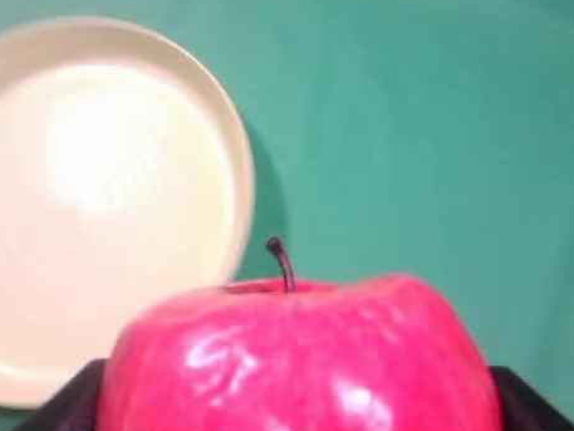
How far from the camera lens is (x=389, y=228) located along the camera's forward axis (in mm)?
282

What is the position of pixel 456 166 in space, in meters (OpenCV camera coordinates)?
(0.079, -0.023, 0.290)

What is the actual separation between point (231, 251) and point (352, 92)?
0.102m

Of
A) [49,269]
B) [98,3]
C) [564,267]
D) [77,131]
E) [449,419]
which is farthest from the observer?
[98,3]

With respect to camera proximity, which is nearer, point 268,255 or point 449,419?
point 449,419

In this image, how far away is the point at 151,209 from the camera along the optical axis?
296 mm

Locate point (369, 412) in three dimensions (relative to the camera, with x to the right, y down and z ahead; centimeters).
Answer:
(1.1, 2.5, 7.9)

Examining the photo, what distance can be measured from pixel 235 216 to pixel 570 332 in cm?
15.1

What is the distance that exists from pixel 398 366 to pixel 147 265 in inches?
8.50

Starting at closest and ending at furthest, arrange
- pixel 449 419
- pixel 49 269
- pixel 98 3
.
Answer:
pixel 449 419 → pixel 49 269 → pixel 98 3

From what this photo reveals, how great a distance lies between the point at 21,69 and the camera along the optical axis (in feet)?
1.074

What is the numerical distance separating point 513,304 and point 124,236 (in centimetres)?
17.7

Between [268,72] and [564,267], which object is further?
[268,72]

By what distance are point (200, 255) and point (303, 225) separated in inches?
1.94

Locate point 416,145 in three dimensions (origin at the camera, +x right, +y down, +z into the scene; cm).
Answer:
(6.2, -3.3, 29.6)

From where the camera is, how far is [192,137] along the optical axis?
304 millimetres

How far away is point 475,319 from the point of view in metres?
0.264

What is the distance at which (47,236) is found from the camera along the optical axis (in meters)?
0.297

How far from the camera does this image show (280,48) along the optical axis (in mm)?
323

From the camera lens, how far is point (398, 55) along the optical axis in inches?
12.35

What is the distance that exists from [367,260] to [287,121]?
0.268 feet

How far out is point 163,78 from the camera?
12.35 inches
